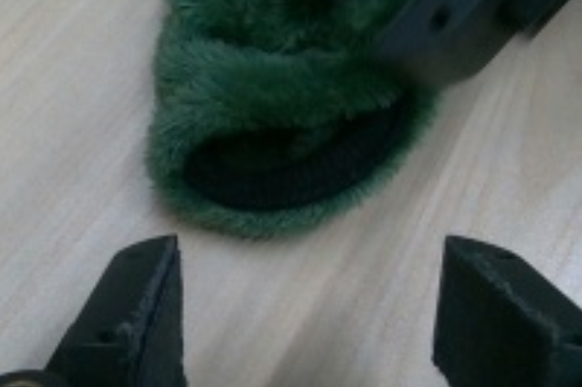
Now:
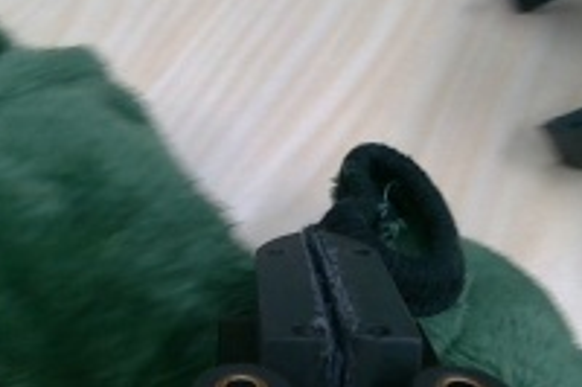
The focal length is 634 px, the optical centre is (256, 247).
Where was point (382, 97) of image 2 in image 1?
out of view
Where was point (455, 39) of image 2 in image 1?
out of view
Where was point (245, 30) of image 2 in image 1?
out of view
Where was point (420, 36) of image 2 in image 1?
out of view
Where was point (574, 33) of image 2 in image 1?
out of view
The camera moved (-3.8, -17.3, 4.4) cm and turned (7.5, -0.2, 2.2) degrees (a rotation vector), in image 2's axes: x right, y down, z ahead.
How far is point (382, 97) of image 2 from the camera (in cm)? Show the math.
Same point in image 1: out of view, so can't triangulate
Depth by eye ≈ 23.0 cm
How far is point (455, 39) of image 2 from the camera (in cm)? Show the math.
Same point in image 1: out of view, so can't triangulate
Depth by eye ≈ 24.8 cm
